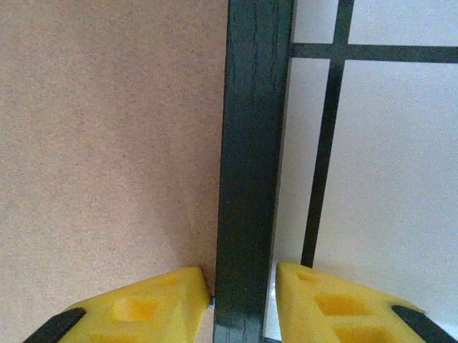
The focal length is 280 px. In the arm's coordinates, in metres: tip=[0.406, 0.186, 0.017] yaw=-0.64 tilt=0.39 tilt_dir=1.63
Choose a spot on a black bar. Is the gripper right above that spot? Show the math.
Black bar: at (258, 50)
Going straight down, the gripper lands at: (235, 278)
Offset right in the picture ≈ 0.010 m
Offset up in the picture ≈ 0.069 m
Picture right, in the arm's axes = (cos(yaw), sin(yaw)) = (cos(-0.64), sin(-0.64)) = (0.802, -0.597)
Picture up, in the arm's axes = (-sin(yaw), cos(yaw)) = (0.597, 0.802)
Move = offset right × picture right + offset up × picture up = 0.010 × (0.802, -0.597) + 0.069 × (0.597, 0.802) = (0.049, 0.049) m
New position = tip + move = (0.406, 0.186) + (0.049, 0.049) = (0.455, 0.235) m
Distance to move = √(0.049² + 0.049²) = 0.069 m
Lined up (within 0.02 m)? 0.069 ≥ 0.02, so no
